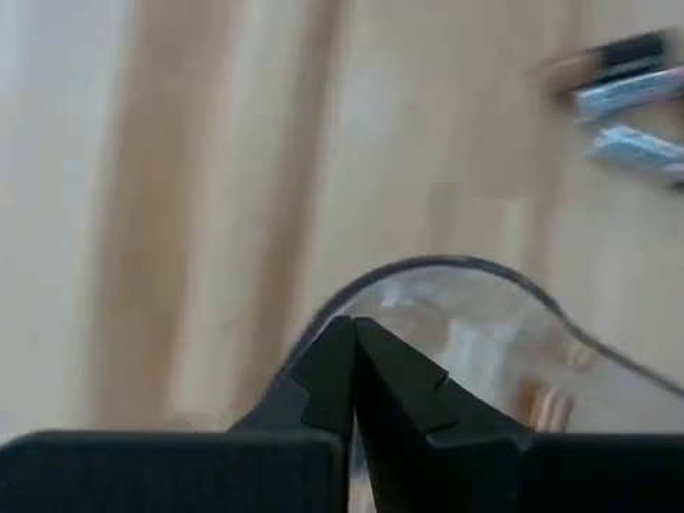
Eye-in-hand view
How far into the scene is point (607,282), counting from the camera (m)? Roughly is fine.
0.20 metres
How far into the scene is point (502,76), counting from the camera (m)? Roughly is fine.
0.20 metres
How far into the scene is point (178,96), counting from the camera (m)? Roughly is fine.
0.19 metres
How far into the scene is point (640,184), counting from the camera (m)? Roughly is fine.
0.20 metres
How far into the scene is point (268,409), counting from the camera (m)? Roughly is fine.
0.06 metres
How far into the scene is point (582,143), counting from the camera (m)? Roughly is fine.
0.20 metres
